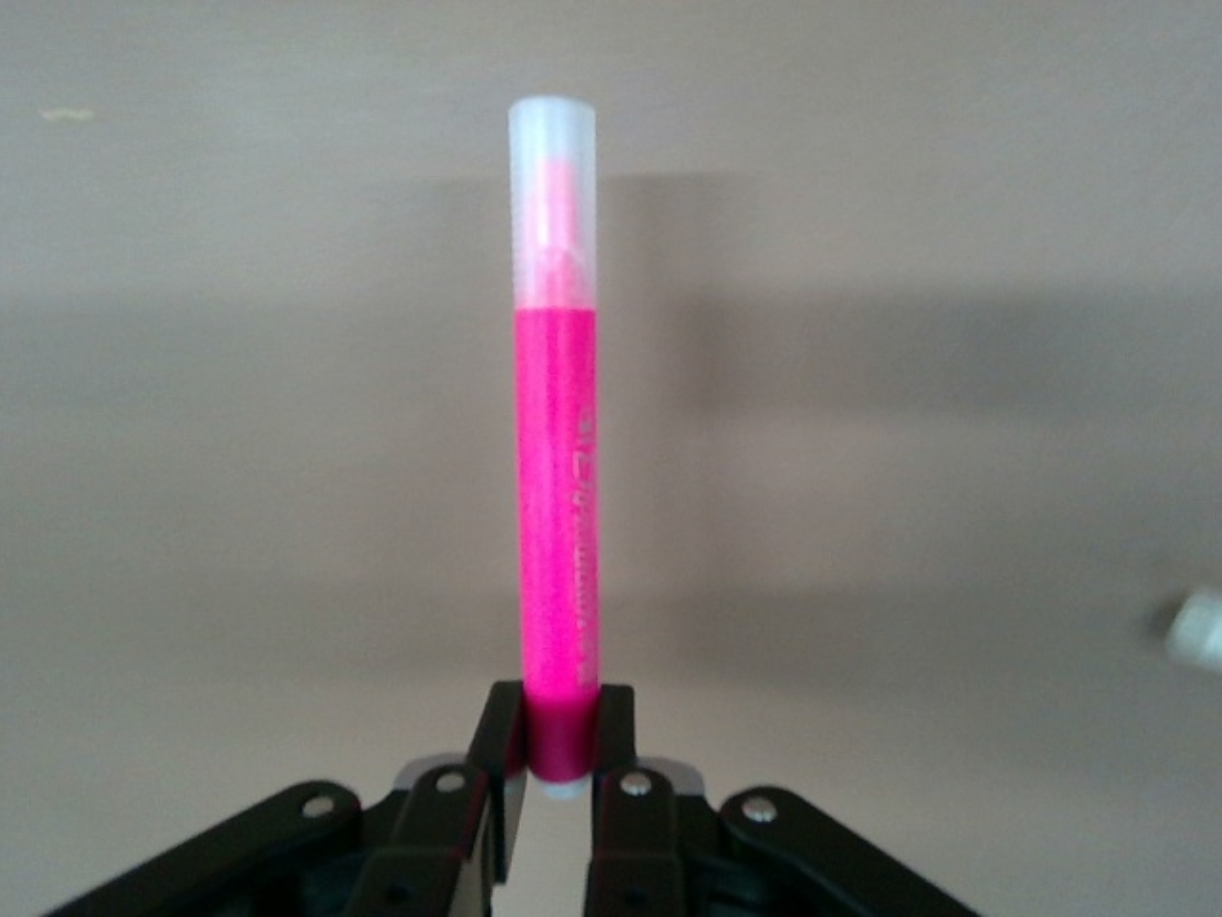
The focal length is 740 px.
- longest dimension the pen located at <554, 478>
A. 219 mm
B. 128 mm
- B
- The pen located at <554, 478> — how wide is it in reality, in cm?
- 1.5 cm
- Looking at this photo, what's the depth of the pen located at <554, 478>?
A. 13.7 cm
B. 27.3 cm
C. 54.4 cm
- A
